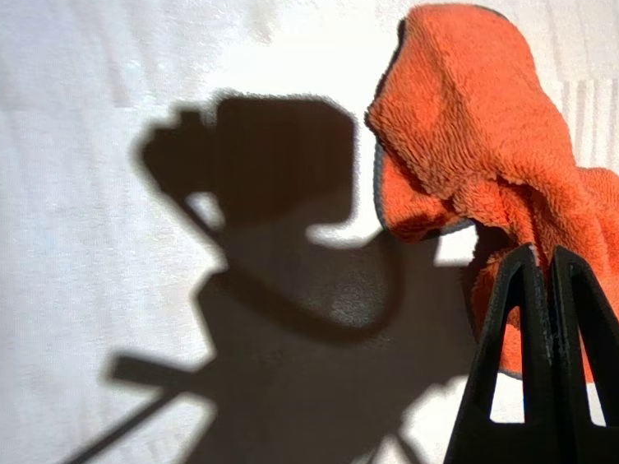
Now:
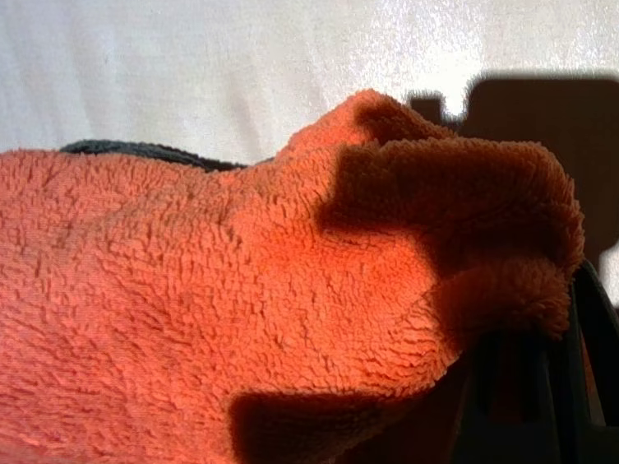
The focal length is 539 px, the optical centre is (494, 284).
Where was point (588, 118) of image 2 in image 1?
hidden
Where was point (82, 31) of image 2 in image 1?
out of view
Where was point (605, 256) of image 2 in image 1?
hidden
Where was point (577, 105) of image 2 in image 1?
hidden
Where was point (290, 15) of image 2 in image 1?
out of view
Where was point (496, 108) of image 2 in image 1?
hidden
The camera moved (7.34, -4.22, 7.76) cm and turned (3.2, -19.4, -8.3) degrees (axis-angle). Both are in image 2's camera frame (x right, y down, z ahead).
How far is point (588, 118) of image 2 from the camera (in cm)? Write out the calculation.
Match in image 1: hidden, so can't triangulate
Depth ≈ 15.4 cm
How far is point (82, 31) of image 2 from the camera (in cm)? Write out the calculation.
Match in image 1: out of view, so can't triangulate
Depth ≈ 14.3 cm
